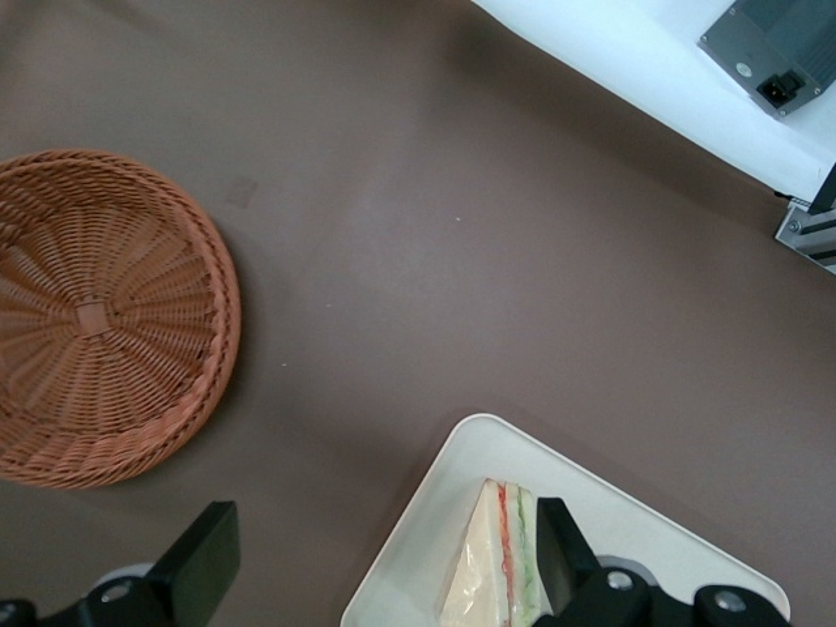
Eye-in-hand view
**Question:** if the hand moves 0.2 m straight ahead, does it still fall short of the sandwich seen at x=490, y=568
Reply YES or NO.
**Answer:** YES

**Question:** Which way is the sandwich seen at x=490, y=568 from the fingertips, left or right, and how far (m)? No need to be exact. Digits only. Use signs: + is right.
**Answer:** 0.07

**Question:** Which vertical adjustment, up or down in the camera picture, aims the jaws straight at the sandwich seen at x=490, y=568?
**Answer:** down

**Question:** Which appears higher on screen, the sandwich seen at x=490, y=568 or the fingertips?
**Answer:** the fingertips

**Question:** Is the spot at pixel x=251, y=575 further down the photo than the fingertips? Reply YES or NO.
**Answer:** YES

